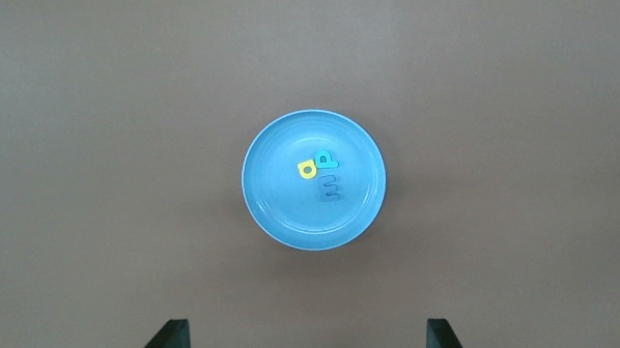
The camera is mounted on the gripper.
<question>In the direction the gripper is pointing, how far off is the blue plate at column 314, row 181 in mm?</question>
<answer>406 mm</answer>
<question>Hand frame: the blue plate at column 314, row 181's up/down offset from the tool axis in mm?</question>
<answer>Up by 19 mm</answer>
